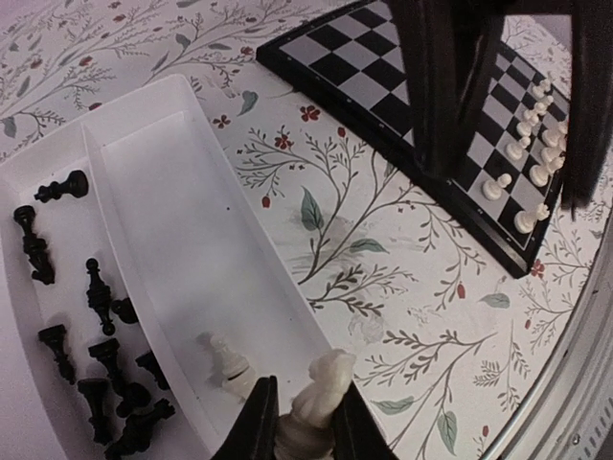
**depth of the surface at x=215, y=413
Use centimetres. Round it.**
16 centimetres

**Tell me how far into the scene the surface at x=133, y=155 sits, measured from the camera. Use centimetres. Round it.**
21 centimetres

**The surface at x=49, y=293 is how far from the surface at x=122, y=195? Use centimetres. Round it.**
9 centimetres

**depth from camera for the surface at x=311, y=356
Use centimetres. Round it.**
18 centimetres

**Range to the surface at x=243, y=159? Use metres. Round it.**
0.22 metres

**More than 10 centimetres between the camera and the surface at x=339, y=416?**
no

